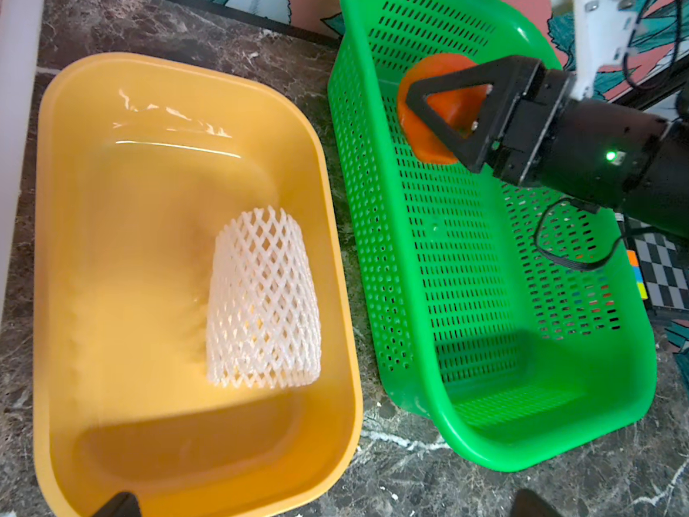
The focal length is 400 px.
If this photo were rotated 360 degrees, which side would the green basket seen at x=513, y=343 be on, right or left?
right
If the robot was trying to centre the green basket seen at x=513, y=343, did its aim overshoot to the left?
yes
